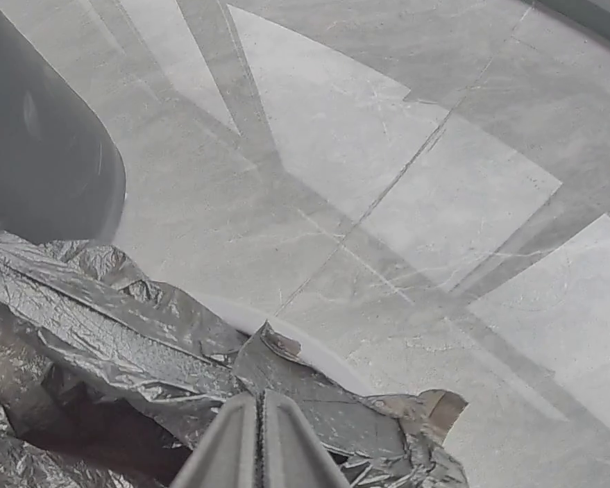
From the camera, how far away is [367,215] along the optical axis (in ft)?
1.317

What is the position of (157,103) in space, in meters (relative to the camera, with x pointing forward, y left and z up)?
(0.492, 0.224, 0.215)

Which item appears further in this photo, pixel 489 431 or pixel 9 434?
pixel 489 431

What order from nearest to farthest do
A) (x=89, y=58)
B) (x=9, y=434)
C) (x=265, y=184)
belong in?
(x=9, y=434), (x=265, y=184), (x=89, y=58)

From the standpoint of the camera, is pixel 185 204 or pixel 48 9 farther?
pixel 48 9

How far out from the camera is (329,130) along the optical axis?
441mm

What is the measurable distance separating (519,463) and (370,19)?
609 millimetres

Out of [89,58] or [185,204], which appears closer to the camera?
[185,204]

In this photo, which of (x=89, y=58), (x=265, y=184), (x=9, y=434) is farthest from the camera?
(x=89, y=58)

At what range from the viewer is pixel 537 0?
1.573 ft

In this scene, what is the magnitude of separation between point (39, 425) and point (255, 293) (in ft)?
0.919

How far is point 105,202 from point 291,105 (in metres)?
0.273

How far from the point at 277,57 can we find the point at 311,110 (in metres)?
0.119

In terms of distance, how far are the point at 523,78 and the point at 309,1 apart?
14.29 inches

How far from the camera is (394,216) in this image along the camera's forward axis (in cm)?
39.8

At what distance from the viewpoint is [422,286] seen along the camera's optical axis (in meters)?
0.372

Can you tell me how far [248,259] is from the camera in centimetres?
40.0

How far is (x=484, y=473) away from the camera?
1.009ft

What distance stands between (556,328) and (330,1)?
56.9cm

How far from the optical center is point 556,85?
42.7 cm

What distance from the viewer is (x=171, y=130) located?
1.547 ft

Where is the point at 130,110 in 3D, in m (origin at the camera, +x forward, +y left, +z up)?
(0.495, 0.274, 0.210)

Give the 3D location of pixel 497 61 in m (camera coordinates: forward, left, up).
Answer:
(0.450, -0.285, 0.252)
